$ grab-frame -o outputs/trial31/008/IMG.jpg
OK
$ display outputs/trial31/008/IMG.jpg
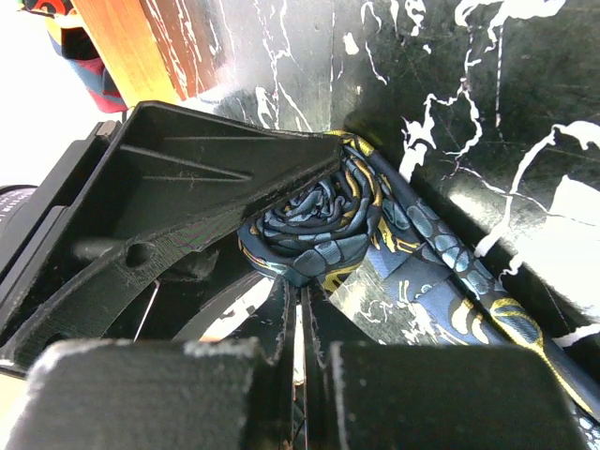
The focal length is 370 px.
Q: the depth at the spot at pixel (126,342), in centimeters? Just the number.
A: 3.5
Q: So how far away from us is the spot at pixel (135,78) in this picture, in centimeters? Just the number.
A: 34.3
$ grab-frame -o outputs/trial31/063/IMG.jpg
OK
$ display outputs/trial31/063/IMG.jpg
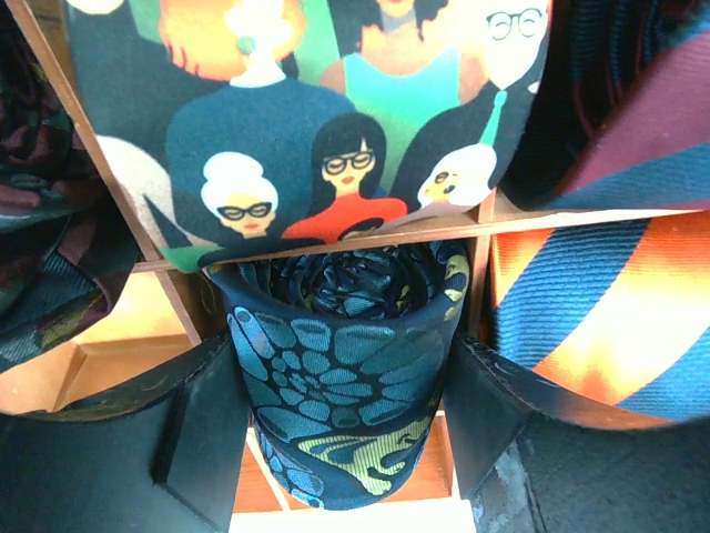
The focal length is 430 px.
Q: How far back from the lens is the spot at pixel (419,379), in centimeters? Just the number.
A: 10.8
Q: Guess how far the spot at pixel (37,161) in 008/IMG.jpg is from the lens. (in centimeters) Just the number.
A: 73.5
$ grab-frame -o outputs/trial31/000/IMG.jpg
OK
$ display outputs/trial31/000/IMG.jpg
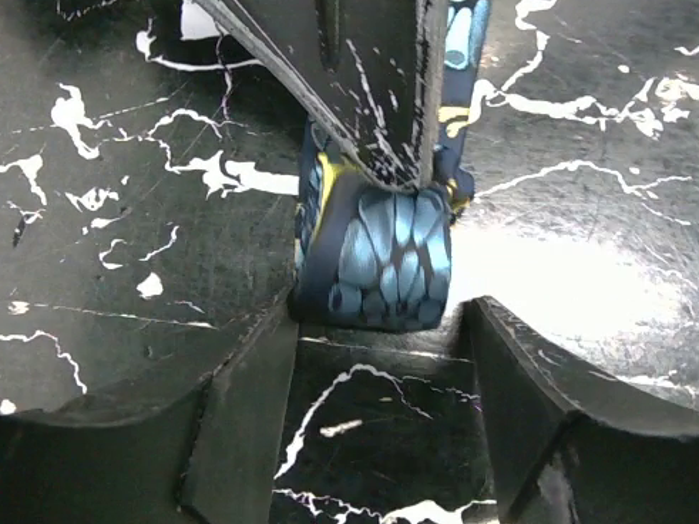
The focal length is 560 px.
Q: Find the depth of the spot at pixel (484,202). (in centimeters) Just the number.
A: 15.7
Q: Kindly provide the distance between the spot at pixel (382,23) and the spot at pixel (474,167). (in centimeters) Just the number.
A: 6.1
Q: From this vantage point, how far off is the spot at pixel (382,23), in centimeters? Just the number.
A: 10.8
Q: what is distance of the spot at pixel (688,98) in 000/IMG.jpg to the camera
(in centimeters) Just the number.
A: 15.8
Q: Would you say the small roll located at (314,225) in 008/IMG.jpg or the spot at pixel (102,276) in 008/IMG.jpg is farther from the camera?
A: small roll located at (314,225) in 008/IMG.jpg
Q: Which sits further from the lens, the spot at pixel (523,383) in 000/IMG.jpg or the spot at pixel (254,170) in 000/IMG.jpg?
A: spot at pixel (254,170) in 000/IMG.jpg
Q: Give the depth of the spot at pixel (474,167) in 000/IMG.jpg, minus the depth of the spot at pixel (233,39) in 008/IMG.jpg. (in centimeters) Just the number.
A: -3.0
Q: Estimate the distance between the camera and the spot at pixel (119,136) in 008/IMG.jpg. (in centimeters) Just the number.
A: 13.4
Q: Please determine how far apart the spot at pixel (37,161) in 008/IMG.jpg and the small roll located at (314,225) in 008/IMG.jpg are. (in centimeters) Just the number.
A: 82.4
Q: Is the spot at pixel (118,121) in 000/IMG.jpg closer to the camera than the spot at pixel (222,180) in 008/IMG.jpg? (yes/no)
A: no
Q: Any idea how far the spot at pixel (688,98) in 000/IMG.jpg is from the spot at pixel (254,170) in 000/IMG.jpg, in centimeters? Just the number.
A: 13.2
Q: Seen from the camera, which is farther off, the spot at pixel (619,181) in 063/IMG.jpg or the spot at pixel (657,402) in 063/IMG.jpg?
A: spot at pixel (657,402) in 063/IMG.jpg
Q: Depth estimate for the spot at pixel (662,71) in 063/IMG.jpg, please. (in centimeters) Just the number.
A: 6.1
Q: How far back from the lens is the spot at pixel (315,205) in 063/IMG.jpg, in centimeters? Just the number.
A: 7.3
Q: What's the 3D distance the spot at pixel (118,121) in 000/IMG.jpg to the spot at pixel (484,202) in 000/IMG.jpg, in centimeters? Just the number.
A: 10.8
